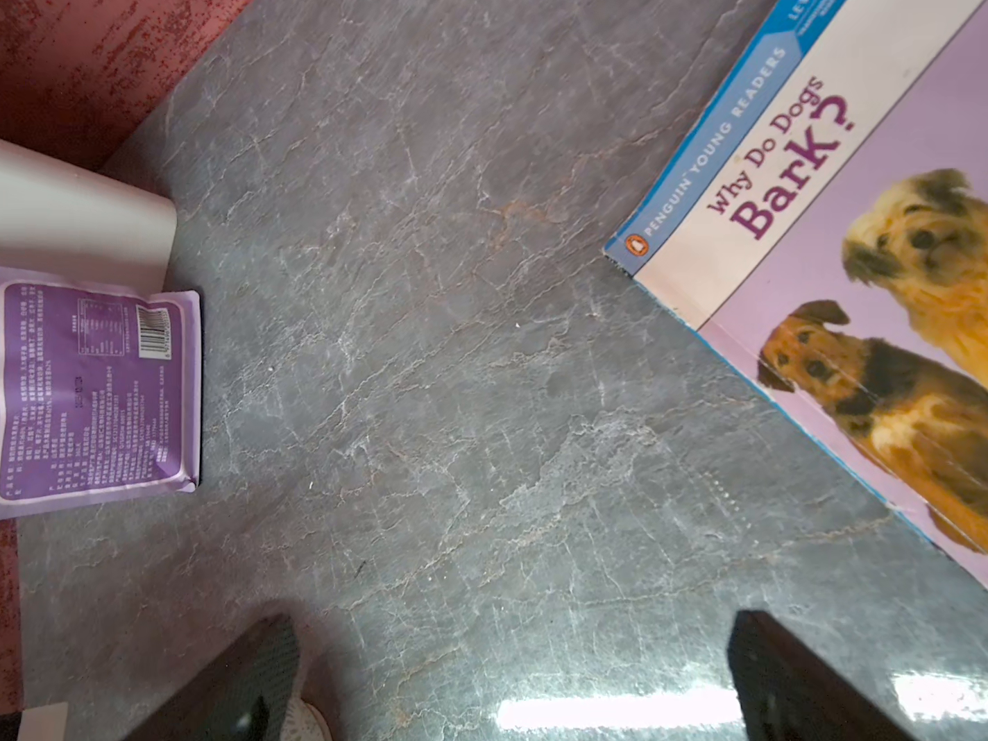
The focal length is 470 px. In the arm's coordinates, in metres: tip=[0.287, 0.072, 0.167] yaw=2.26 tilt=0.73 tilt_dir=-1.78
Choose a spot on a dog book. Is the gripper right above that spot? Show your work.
Dog book: at (904, 226)
Where the gripper would land: (662, 512)
Gap right in the image ≈ 0.097 m
Gap up in the image ≈ 0.114 m
Image right, in the arm's axes = (cos(yaw), sin(yaw)) = (cos(2.26), sin(2.26)) = (-0.636, 0.772)
Image up, in the arm's axes = (-sin(yaw), cos(yaw)) = (-0.772, -0.636)
Move = gap right × image right + gap up × image up = 0.097 × (-0.636, 0.772) + 0.114 × (-0.772, -0.636) = (-0.150, 0.002) m
Goal = tip + move = (0.287, 0.072) + (-0.150, 0.002) = (0.137, 0.074) m
Distance to move = √((-0.150)² + 0.002²) = 0.150 m
Lined up (within 0.02 m)? 0.150 ≥ 0.02, so no
